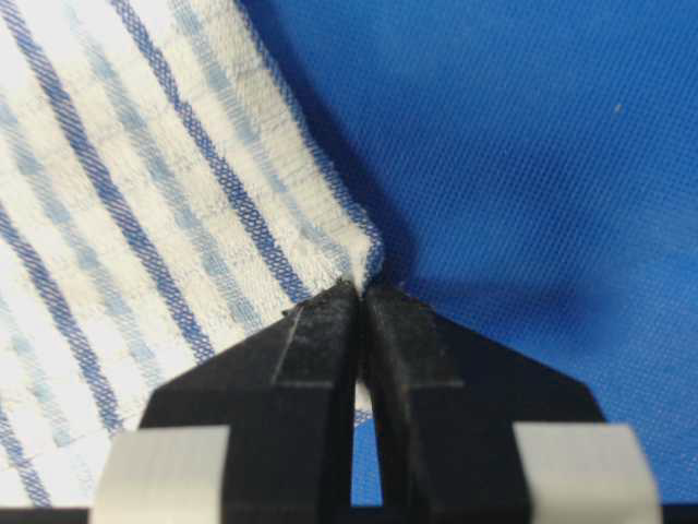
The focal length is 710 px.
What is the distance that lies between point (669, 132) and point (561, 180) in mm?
24

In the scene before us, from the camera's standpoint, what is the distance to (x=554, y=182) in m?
0.154

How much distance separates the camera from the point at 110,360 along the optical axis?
0.574 feet

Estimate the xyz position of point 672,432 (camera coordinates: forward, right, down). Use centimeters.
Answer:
(16.2, 7.5, 3.7)

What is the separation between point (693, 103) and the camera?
0.149m

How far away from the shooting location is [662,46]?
5.82 inches

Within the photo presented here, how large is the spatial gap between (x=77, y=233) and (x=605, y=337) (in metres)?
0.126

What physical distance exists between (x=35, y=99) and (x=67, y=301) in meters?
0.048

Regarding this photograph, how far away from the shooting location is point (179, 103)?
0.551 ft

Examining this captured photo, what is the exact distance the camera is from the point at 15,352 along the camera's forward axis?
165 mm

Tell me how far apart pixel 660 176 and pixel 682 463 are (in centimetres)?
6.6

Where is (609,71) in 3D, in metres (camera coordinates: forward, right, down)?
(0.150, 0.056, -0.042)

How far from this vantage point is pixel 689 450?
6.37 inches

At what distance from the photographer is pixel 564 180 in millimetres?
154

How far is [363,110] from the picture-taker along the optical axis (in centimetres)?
15.4

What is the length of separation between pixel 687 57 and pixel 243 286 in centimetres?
11.0

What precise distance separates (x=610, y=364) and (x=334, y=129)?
8.2 cm

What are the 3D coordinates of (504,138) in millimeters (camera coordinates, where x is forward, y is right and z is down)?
(153, 35, -29)
